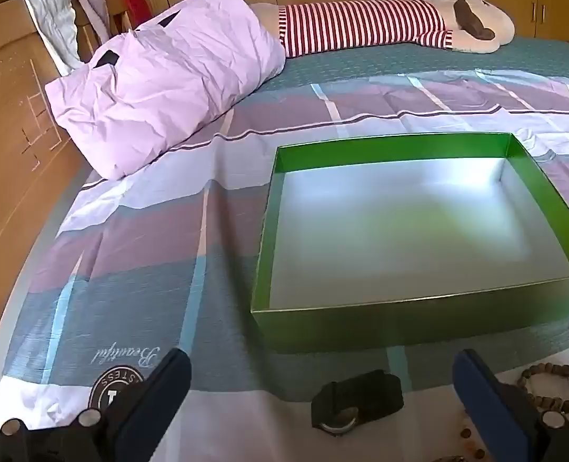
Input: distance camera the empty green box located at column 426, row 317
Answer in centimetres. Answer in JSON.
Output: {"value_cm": 20.1}
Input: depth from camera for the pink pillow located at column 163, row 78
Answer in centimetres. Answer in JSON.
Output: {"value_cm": 53.7}
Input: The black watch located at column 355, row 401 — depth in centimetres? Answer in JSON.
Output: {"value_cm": 17.0}
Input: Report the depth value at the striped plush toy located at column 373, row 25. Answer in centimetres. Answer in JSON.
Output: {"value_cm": 81.2}
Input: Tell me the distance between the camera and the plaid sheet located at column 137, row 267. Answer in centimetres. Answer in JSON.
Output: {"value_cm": 37.2}
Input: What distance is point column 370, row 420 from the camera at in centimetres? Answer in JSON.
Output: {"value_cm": 19.9}
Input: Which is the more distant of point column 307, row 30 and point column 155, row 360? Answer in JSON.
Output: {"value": "point column 307, row 30"}
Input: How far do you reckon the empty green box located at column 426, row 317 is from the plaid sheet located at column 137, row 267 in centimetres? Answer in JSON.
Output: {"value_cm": 33.0}
